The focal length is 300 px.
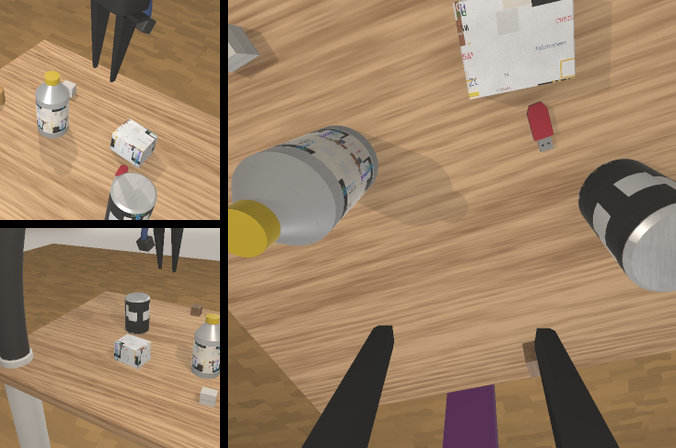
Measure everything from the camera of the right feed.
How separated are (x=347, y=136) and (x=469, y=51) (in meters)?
0.12

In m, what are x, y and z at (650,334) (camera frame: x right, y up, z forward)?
(0.259, -0.144, 0.374)

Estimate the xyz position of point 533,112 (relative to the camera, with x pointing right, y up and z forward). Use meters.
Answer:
(0.071, 0.096, 0.254)

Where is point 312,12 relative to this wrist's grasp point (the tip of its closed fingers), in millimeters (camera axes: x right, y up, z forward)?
(-113, 197, 161)

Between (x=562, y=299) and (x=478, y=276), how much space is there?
4.25 inches

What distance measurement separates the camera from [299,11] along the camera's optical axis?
24.3 centimetres

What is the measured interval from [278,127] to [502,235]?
0.791ft

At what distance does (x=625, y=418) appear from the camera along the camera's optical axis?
1.86 m

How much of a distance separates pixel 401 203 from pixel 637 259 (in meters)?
0.22

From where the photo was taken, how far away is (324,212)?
20.2 centimetres

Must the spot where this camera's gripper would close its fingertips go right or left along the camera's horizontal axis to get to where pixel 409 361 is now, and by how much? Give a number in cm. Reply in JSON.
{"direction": "left", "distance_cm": 6.2}

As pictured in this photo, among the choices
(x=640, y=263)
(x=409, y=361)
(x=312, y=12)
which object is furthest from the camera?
(x=409, y=361)

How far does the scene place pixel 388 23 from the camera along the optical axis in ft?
0.79

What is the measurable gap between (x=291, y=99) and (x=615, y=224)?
11.49 inches

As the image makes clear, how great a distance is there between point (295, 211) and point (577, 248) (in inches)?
10.75

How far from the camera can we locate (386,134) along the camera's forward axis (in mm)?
282

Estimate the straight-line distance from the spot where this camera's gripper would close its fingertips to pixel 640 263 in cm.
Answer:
17.4

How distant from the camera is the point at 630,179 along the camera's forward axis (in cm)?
23.1

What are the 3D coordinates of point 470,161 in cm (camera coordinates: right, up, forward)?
(1.9, 6.1, 28.7)

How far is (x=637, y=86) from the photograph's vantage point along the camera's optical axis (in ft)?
0.81

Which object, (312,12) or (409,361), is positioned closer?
(312,12)

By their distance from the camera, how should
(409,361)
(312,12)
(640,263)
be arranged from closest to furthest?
(640,263) < (312,12) < (409,361)

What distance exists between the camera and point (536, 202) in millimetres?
302

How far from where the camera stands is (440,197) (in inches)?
12.09

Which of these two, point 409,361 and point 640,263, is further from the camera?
point 409,361
